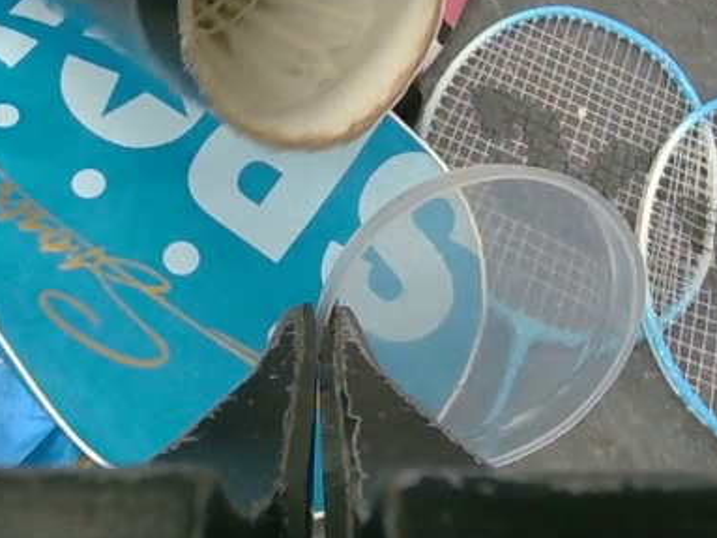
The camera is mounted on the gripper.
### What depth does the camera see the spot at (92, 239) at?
16.6 in

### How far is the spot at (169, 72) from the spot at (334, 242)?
10.7 in

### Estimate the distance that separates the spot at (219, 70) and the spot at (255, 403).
4.0 in

